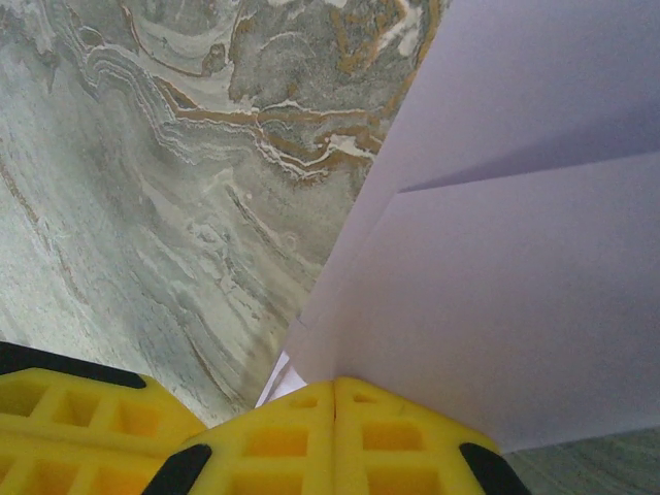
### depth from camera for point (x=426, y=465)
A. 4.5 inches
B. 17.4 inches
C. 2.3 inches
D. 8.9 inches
C

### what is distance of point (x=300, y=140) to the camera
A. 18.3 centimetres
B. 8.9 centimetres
B

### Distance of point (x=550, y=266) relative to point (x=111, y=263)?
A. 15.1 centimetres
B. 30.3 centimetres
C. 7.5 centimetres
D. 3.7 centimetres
A

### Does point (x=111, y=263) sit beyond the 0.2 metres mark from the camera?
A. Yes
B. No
B

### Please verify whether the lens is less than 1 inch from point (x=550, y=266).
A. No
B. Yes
A

